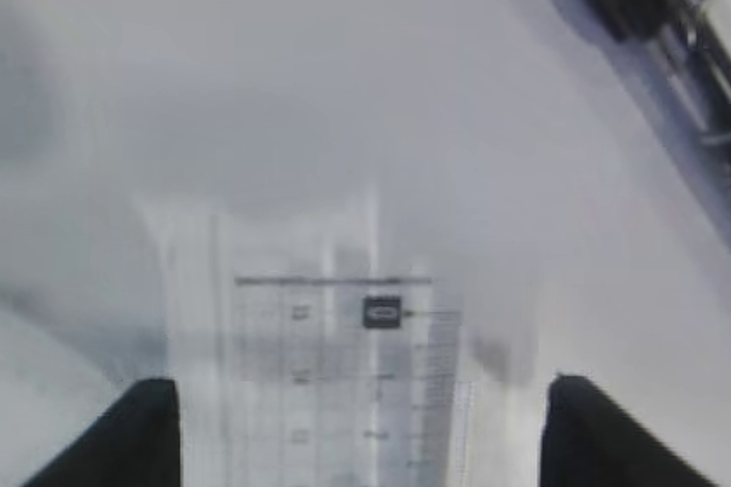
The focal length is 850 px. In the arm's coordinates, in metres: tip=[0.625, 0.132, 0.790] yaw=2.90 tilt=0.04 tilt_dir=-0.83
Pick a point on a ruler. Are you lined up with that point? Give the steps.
Ruler: pixel (345, 416)
Going straight down, the gripper lands at: (364, 385)
Gap right in the image ≈ -0.003 m
Gap up in the image ≈ -0.005 m
Image right, in the arm's axes = (cos(yaw), sin(yaw)) = (cos(2.90), sin(2.90)) = (-0.971, 0.239)
Image up, in the arm's axes = (-sin(yaw), cos(yaw)) = (-0.239, -0.971)
Move = gap right × image right + gap up × image up = -0.003 × (-0.971, 0.239) + (-0.005) × (-0.239, -0.971) = (0.004, 0.004) m
Goal = tip + move = (0.625, 0.132) + (0.004, 0.004) = (0.629, 0.136) m
Distance to move = √(0.004² + 0.004²) = 0.006 m
Lined up (within 0.02 m)? 0.006 < 0.02, so yes
